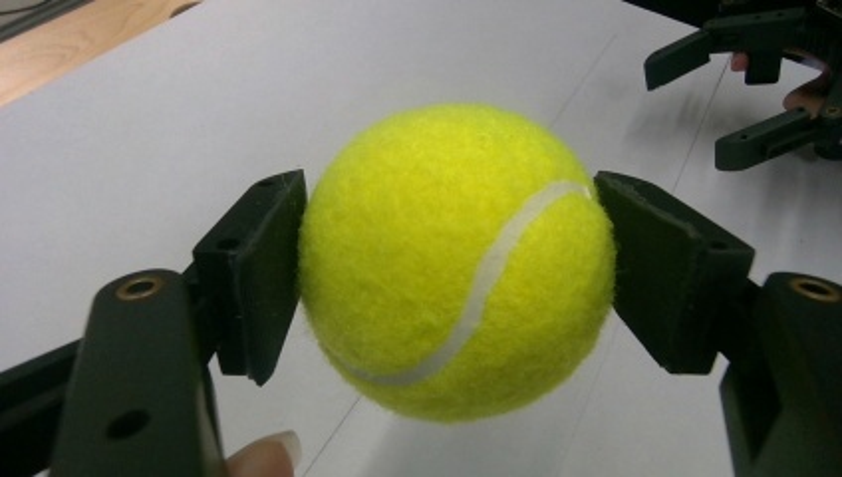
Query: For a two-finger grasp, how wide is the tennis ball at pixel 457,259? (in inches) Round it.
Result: Looks like 3 inches.
